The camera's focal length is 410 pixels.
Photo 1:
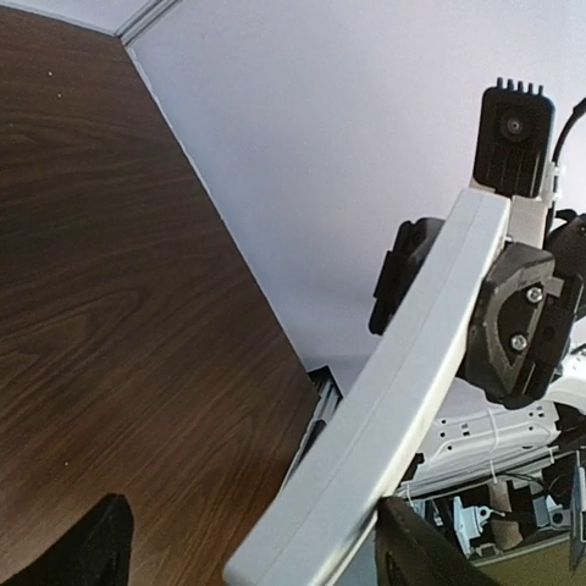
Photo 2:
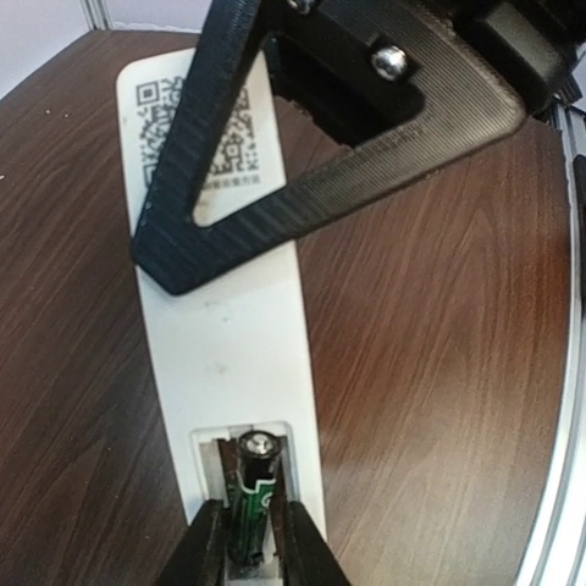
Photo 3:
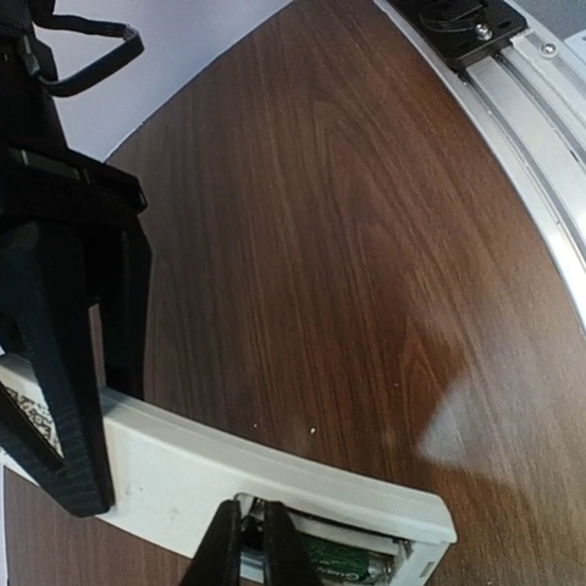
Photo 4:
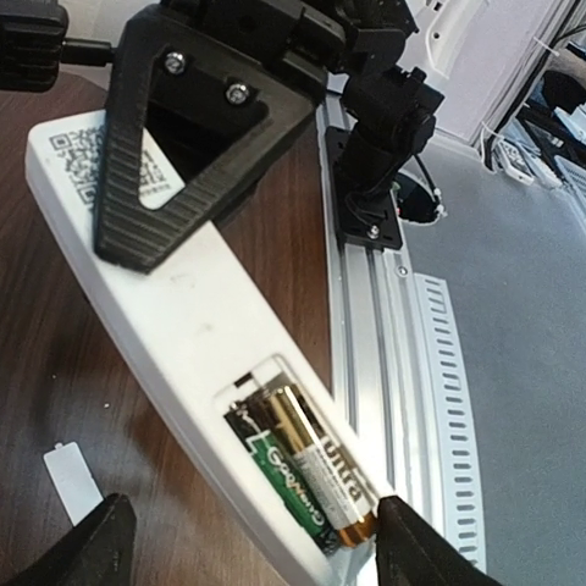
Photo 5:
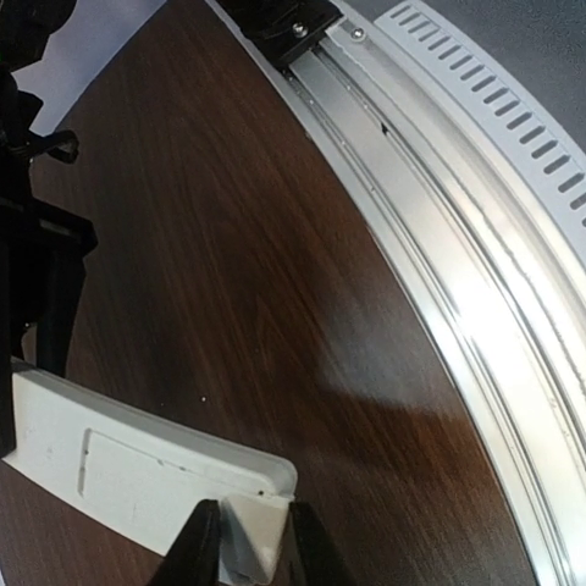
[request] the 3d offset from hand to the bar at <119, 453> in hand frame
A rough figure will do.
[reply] Left by 38 mm, then up by 5 mm, then forward by 16 mm
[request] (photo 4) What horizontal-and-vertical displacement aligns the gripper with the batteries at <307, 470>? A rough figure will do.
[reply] Right by 13 mm, then up by 12 mm
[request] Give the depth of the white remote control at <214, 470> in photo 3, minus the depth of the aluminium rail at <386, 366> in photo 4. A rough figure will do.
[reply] -217 mm
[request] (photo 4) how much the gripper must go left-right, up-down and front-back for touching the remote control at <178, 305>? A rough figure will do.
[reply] Left by 18 mm, then up by 48 mm, then forward by 23 mm
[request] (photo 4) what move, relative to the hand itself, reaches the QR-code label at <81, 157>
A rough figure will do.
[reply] Left by 45 mm, then up by 82 mm, then forward by 40 mm
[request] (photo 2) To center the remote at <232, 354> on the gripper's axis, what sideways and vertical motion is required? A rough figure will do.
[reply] Left by 5 mm, then up by 42 mm
